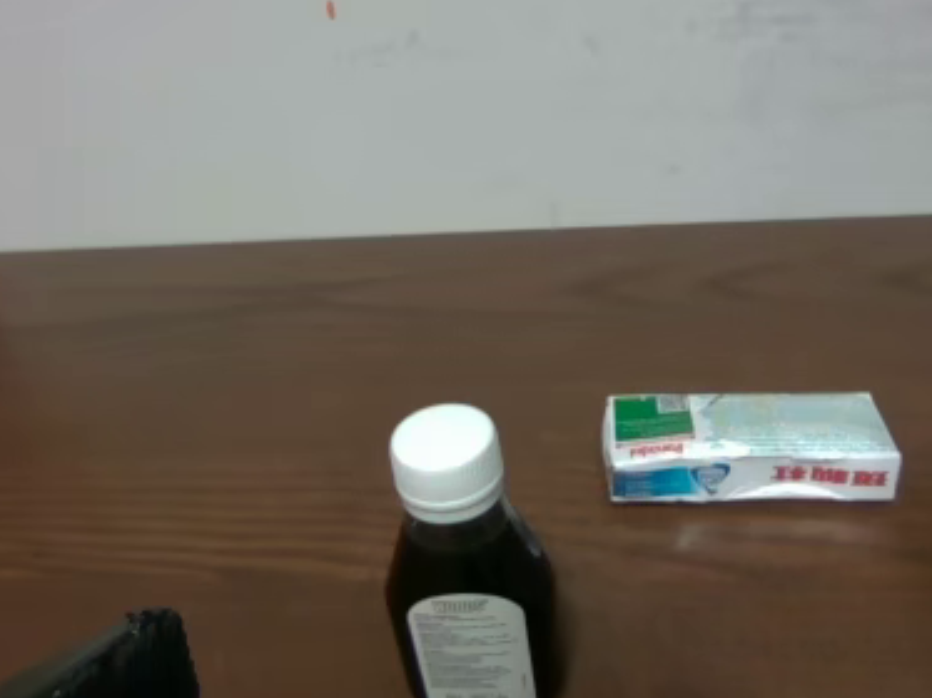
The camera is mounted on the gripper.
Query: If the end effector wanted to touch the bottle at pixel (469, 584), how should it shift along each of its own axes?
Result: 2.5 cm to the left, 8.9 cm down and 10.9 cm forward
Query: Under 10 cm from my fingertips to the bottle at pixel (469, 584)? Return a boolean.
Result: False
